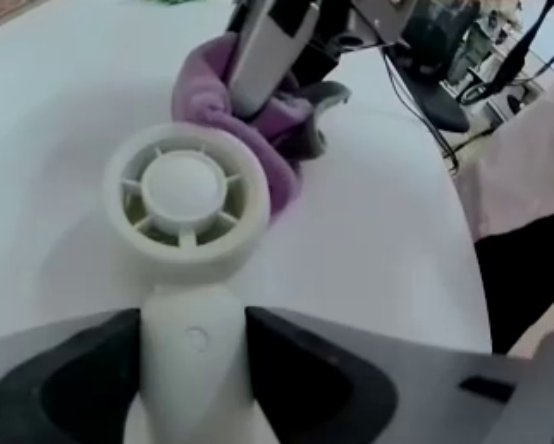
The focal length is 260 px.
camera range to the spot at pixel column 307, row 38: 0.121 meters
depth at the spot at pixel column 128, row 43: 0.207 meters
the spot at pixel column 288, row 119 z distance from camera: 0.139 meters
proximity winner the spot at pixel column 236, row 104 vs the spot at pixel column 45, row 69: The spot at pixel column 236, row 104
